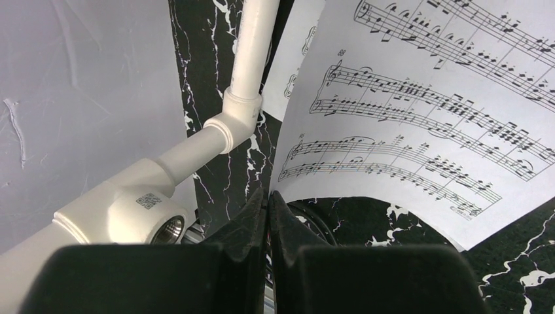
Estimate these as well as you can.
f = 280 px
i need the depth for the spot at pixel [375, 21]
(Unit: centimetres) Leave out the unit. 17
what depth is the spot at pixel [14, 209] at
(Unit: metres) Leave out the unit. 0.24
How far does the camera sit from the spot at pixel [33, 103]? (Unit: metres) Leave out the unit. 0.22
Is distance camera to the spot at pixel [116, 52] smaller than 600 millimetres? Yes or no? yes
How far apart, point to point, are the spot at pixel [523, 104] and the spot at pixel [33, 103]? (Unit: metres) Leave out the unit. 0.34
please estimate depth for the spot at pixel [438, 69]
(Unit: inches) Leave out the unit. 7
